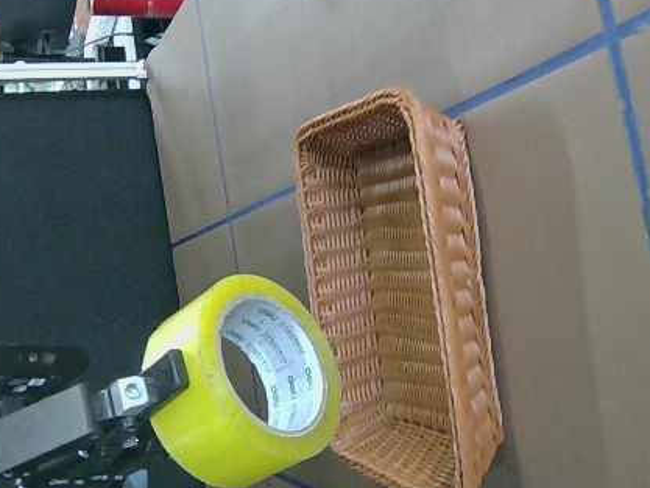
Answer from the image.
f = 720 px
Subtracting the depth of the surface at (x=613, y=303) from that of the surface at (x=130, y=86) gives 106.6 cm.
The surface at (x=342, y=421) lies at roughly 76.5 cm from the camera.
Relative to the camera, the basket at (x=448, y=281) sits at a depth of 56.1 cm.
Looking through the camera, the surface at (x=452, y=384) is about 55.7 cm away.
Seen from the camera, the surface at (x=611, y=350) lies at a depth of 49.5 cm.
